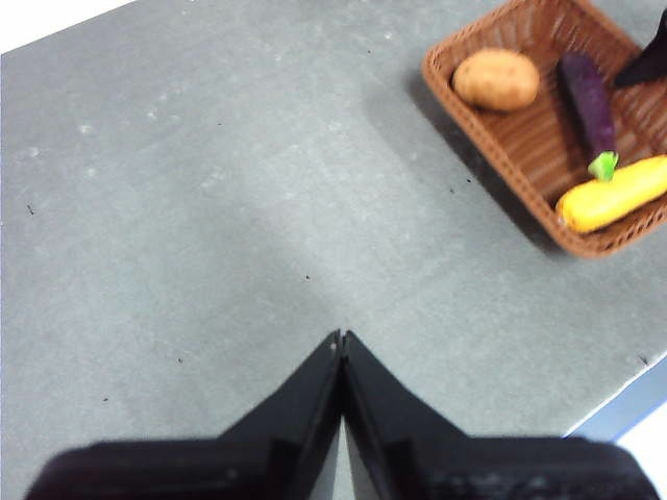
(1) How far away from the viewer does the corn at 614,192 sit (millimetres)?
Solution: The corn at 614,192 sits 466 millimetres from the camera.
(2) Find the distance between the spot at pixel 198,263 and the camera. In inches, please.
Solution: From the lens, the spot at pixel 198,263 is about 19.9 inches away.
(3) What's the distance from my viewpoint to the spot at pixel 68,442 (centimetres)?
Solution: Seen from the camera, the spot at pixel 68,442 lies at a depth of 42.4 centimetres.
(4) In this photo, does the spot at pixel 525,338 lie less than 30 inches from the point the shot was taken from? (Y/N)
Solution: Y
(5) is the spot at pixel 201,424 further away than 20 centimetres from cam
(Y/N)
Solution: Y
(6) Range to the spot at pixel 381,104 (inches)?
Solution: The spot at pixel 381,104 sits 23.6 inches from the camera.
